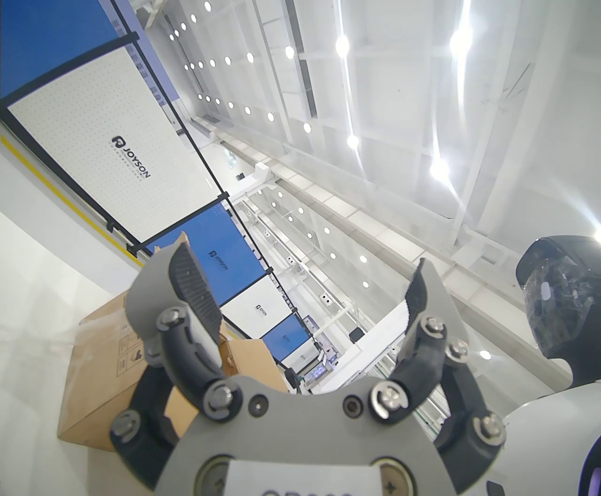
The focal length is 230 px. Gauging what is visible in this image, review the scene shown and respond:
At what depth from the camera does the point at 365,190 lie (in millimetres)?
5824

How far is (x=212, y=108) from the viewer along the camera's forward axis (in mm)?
8897

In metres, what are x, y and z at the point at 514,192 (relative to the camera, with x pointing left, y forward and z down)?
(-3.335, 3.408, -0.887)

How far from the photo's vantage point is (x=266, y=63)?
17.779 ft

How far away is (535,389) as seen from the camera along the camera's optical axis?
13.287ft

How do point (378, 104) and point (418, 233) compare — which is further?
point (418, 233)

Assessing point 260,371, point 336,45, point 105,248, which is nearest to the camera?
point 260,371

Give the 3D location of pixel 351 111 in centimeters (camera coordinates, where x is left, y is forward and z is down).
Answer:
(-96.0, 474.8, -294.7)

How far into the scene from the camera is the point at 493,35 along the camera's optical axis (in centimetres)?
242.1

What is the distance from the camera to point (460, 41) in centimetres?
269.1

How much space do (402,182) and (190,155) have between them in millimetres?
4342

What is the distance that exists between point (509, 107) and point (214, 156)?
853.9 cm

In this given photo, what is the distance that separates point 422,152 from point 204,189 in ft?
13.05

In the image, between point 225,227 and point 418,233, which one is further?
point 418,233

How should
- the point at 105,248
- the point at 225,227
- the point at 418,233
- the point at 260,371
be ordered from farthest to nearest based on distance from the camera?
the point at 418,233 > the point at 225,227 > the point at 105,248 > the point at 260,371

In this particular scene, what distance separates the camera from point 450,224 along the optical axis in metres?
4.62

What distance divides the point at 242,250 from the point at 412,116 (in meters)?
3.78

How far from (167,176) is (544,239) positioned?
8.630 feet

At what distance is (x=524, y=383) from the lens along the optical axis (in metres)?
4.21

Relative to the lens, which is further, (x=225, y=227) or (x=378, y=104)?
(x=378, y=104)

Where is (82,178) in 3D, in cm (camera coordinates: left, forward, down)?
(192.6, 180.9, -59.6)

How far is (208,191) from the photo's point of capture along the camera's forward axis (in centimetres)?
246.2

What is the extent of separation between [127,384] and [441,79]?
4.67 m
